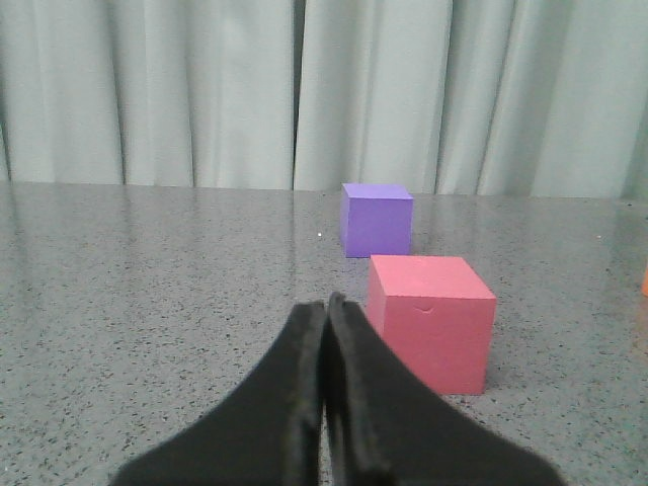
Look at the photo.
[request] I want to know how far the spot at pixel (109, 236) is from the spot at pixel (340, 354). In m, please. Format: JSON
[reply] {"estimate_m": 0.472}
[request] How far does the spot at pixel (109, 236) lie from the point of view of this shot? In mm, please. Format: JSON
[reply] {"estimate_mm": 510}
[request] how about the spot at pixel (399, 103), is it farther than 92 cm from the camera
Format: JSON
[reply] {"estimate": false}
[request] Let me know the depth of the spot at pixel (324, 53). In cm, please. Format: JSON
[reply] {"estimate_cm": 68.3}
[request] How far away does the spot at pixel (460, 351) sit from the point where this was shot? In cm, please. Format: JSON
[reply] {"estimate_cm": 27.1}
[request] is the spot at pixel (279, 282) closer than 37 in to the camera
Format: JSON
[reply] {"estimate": true}
